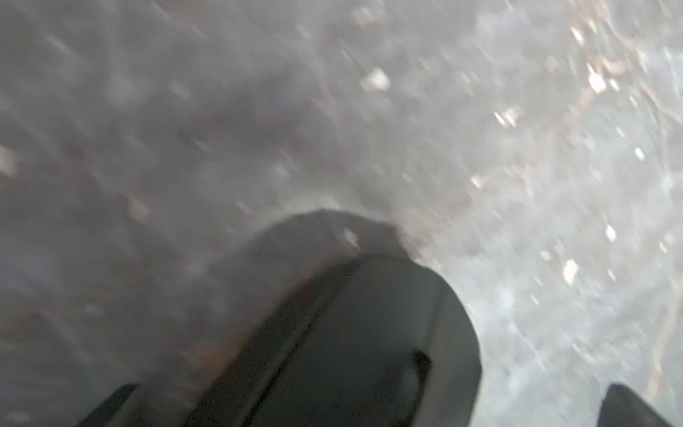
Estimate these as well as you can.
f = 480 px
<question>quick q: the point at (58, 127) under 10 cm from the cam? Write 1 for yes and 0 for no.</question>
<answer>1</answer>
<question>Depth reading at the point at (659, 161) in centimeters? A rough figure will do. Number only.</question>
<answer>15</answer>
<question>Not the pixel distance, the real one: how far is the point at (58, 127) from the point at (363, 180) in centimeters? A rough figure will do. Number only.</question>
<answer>6</answer>
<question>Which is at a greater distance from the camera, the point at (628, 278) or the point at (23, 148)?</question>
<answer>point at (628, 278)</answer>
